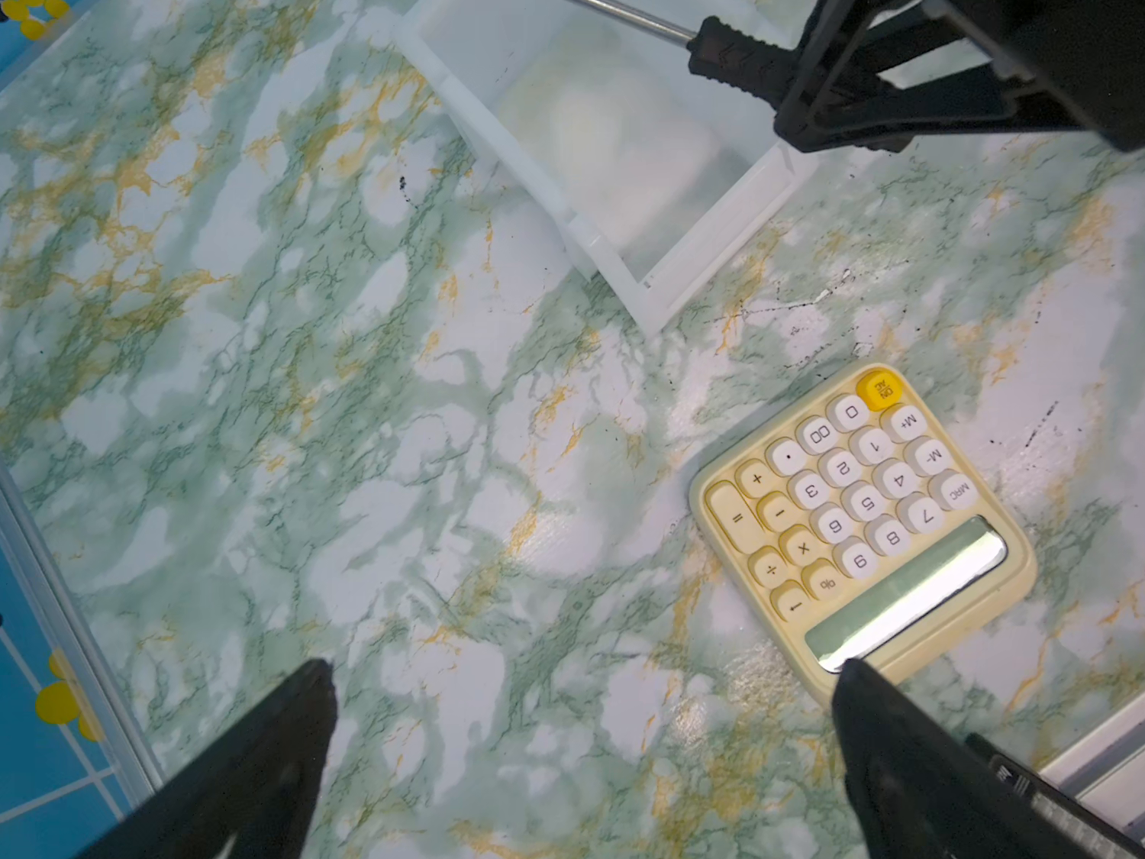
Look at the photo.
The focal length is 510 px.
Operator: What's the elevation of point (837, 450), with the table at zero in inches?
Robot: 1.0 inches.
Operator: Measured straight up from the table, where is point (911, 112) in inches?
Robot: 6.2 inches.
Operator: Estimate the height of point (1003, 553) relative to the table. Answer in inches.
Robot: 1.0 inches.
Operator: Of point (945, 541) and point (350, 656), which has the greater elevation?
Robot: Point (945, 541).
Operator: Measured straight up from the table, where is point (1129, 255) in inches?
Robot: 0.0 inches.
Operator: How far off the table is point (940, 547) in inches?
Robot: 0.9 inches.
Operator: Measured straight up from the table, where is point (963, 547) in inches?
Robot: 0.9 inches.
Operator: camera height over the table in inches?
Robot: 11.8 inches.
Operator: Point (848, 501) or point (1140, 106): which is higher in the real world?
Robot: Point (1140, 106).
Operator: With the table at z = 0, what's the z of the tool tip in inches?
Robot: 8.0 inches.
